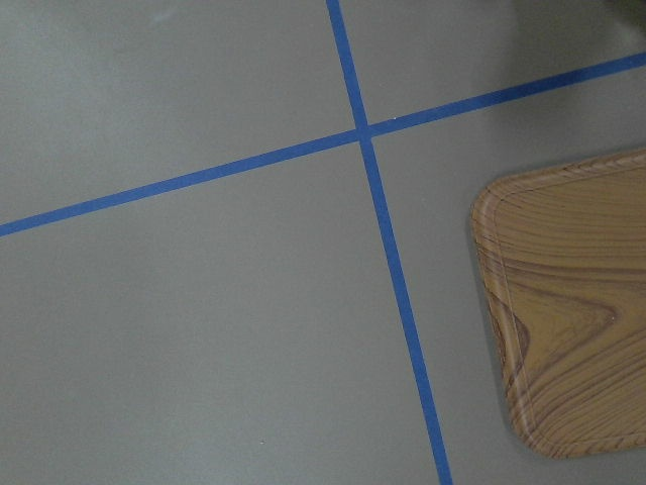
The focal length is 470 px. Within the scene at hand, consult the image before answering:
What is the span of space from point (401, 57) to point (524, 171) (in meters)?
0.132

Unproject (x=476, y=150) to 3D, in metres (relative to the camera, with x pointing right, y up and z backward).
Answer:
(0.121, 0.074, -0.368)

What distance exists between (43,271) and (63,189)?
0.075 metres

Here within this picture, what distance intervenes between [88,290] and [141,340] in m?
0.065

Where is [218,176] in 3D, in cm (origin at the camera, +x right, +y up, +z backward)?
(-8.8, 5.8, -39.6)

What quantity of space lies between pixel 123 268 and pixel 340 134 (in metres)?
0.219

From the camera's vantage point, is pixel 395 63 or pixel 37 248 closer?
pixel 395 63

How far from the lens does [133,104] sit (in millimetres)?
404

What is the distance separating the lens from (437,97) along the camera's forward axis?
0.371 metres

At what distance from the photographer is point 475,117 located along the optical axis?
1.206 ft

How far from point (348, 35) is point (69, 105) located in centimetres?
25.1

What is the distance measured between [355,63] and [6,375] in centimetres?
41.4

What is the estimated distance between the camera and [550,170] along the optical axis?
1.152ft

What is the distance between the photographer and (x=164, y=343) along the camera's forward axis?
40.5 centimetres

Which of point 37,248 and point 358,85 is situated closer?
point 358,85

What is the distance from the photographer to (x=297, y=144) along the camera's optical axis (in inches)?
15.22

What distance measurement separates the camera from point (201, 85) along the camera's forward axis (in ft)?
1.300

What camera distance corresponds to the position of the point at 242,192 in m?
0.393

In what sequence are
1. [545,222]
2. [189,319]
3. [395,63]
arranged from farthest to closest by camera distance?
[189,319] → [395,63] → [545,222]

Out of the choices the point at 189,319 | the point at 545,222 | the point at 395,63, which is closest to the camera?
the point at 545,222

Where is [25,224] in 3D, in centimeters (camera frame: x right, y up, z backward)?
(-26.7, 1.8, -41.9)

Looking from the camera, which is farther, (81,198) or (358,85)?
(81,198)

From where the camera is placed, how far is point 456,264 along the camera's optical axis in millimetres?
371
